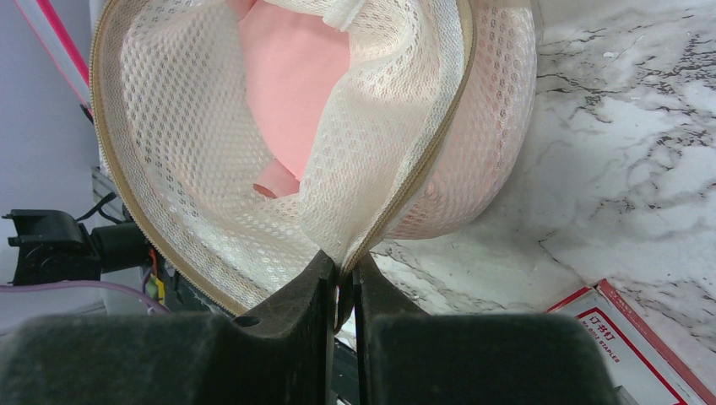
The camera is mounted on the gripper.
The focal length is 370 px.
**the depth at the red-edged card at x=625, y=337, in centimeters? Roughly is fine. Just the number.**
14

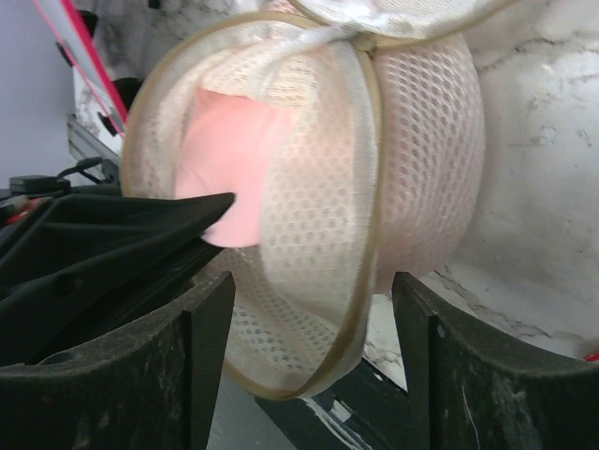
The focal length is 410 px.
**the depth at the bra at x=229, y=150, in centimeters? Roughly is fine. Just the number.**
19

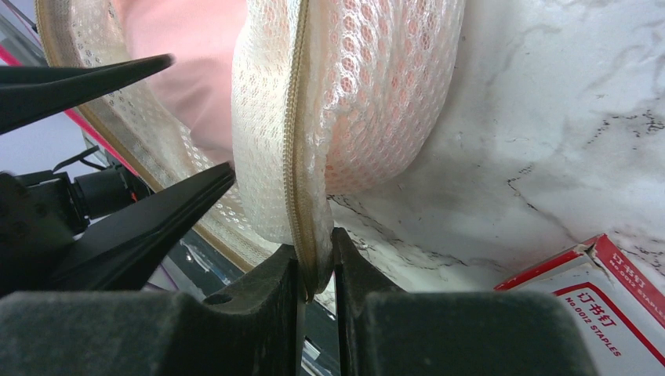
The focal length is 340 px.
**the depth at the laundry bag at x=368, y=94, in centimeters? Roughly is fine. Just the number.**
9

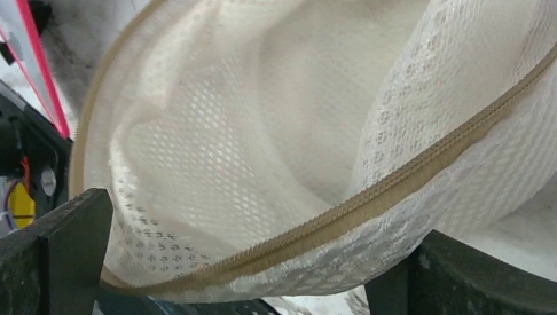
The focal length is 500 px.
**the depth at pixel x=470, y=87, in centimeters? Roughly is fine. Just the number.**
11

